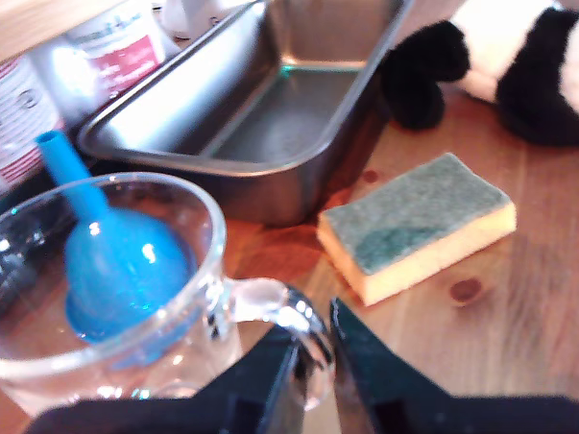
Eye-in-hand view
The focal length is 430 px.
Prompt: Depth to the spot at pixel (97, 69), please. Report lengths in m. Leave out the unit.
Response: 0.278

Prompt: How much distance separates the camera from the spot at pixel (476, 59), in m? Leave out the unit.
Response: 0.297

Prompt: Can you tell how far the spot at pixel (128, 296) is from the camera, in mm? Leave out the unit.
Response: 213

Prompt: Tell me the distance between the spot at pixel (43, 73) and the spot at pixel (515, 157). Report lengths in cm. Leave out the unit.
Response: 28.9

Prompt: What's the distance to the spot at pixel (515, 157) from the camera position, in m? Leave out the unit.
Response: 0.279

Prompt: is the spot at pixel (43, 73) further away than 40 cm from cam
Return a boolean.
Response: False

